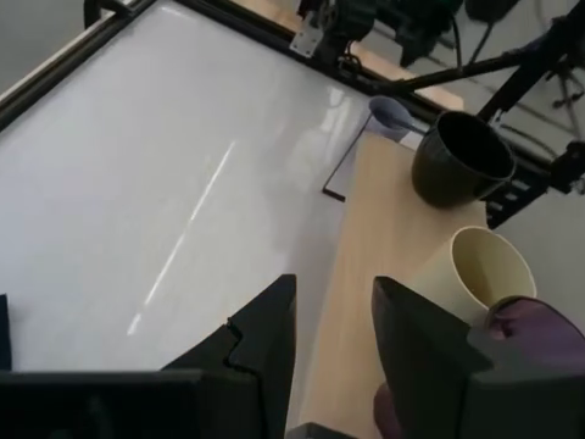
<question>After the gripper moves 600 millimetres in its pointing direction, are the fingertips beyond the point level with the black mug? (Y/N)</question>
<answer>Y</answer>
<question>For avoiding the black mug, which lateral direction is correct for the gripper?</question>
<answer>left</answer>
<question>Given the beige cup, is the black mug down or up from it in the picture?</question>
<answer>up</answer>
